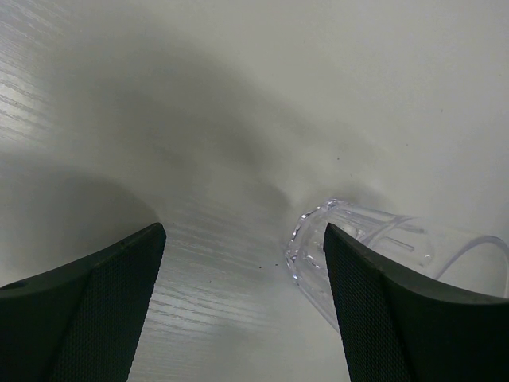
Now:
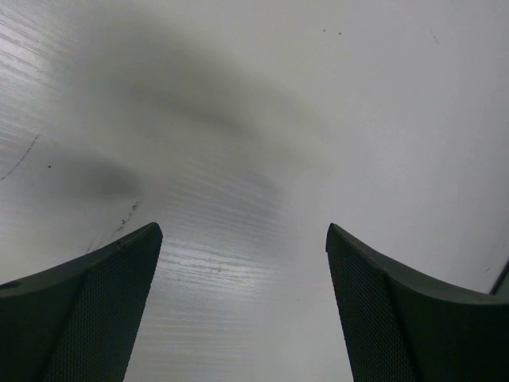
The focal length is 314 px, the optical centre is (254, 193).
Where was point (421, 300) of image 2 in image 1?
on the gripper
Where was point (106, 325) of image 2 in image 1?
on the gripper
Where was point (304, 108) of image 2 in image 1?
[239, 335]
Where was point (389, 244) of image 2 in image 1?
out of view
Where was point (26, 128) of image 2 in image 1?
out of view
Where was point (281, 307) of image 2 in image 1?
out of view
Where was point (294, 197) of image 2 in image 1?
out of view
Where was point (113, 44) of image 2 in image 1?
hidden
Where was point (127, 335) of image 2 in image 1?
on the gripper
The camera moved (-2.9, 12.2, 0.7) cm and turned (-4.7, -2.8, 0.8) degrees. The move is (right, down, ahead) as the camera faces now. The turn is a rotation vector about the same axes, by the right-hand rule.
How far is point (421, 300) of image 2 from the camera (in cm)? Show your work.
In image 1: it moves with the camera, so can't triangulate
Estimated depth: about 6.5 cm
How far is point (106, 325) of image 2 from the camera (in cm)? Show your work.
In image 1: it moves with the camera, so can't triangulate
Estimated depth: about 9.6 cm
